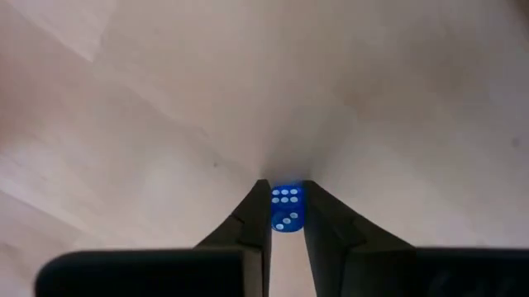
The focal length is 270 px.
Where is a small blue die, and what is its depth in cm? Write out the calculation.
Position in the image: (287, 194)
Opposite edges: (288, 185), (288, 232)
Apparent span = 232 − 185 = 47 px
Physical span ≈ 1.8 cm
Distance from the camera = focal length × physical span / apparent span = 270 × 1.8 / 47 = 10.3 cm
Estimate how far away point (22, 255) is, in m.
0.157
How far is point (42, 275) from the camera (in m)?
0.034
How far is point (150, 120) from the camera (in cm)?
9.9
